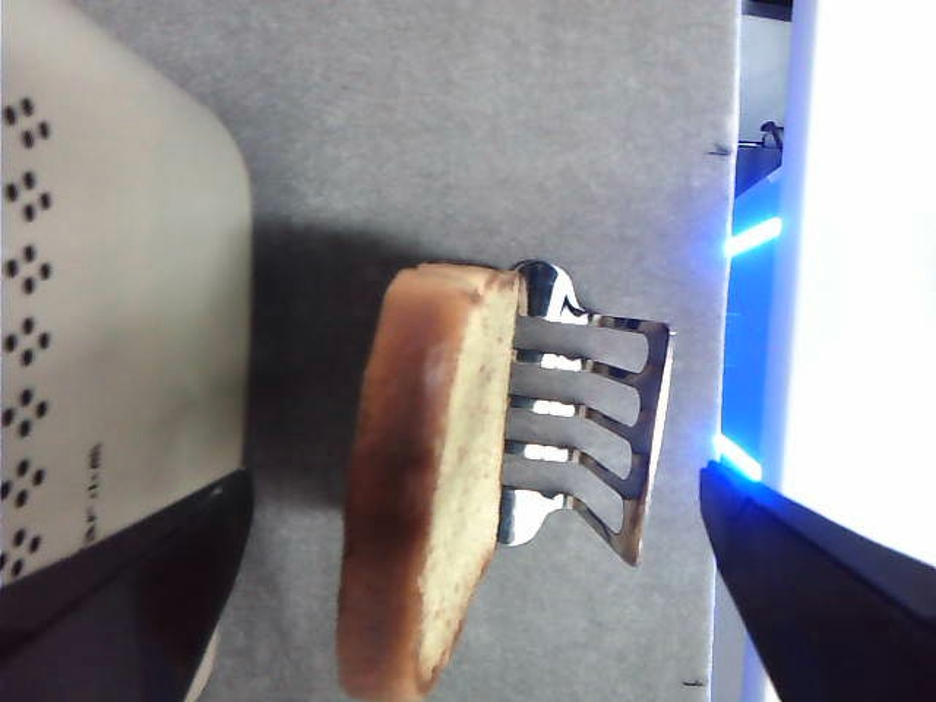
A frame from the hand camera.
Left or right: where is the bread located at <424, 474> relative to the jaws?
Left.
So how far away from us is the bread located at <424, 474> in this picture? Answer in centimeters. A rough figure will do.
13 centimeters.
